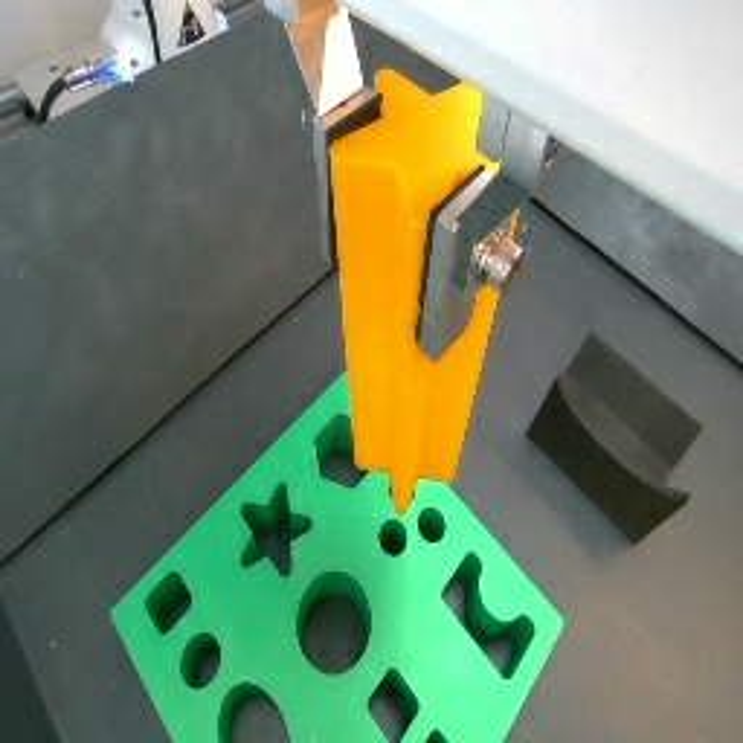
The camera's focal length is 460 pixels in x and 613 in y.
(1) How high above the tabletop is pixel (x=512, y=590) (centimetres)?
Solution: 4.9
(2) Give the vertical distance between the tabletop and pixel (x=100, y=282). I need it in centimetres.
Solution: 8.6
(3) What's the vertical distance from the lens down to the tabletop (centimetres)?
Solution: 38.7
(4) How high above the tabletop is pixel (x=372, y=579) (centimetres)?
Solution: 4.9
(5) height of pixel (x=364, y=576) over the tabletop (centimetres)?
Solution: 4.9
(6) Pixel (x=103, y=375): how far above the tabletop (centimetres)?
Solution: 4.8
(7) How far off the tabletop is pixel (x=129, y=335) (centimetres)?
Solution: 5.6
